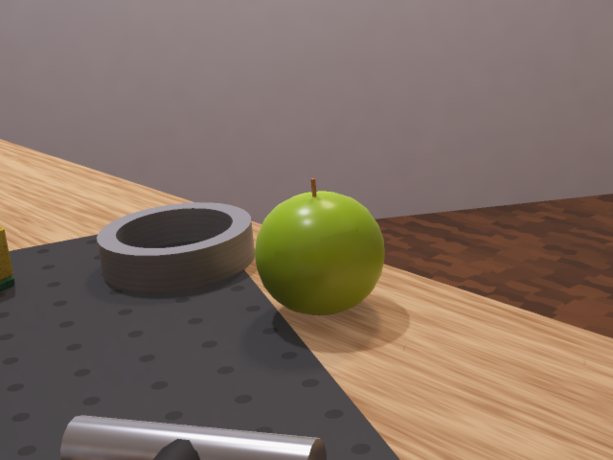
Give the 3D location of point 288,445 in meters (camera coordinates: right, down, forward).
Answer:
(-0.007, 0.086, 0.436)

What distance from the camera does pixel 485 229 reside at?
309.3 cm

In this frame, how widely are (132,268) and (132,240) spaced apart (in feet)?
0.216

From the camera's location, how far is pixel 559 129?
320.8cm

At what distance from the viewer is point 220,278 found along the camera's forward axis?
26.77 inches

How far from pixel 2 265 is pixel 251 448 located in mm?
314

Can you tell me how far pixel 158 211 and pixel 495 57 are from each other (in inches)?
98.81

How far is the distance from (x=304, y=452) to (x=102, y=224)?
414 mm

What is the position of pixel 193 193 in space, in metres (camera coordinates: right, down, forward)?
(-0.328, -0.108, 3.199)

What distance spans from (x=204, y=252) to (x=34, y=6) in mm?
2503

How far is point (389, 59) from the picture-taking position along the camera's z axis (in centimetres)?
310.7

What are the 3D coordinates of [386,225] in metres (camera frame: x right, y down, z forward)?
(0.233, -0.013, 3.198)

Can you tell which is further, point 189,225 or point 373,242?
point 189,225

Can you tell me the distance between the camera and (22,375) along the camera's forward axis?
1.901ft

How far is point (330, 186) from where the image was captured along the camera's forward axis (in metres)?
3.219

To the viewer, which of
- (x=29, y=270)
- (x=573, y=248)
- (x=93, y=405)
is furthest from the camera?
(x=573, y=248)

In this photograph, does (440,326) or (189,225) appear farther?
(189,225)

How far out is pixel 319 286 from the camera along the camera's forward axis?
583 mm

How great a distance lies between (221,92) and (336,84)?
1.074ft

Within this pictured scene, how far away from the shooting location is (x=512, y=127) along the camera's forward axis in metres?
3.197

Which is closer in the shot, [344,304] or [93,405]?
[93,405]

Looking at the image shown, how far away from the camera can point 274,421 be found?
1.670 ft

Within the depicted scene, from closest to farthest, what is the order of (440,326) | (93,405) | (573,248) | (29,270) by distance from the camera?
(93,405)
(440,326)
(29,270)
(573,248)
